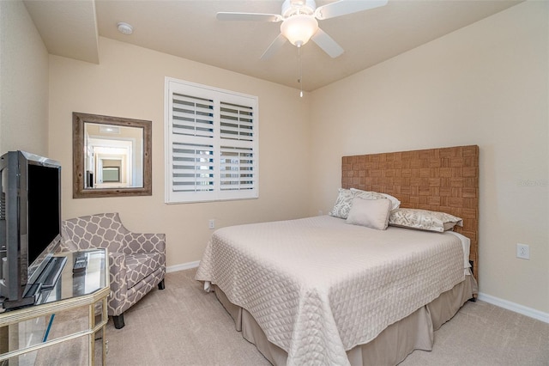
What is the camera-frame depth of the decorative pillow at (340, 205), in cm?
310.0
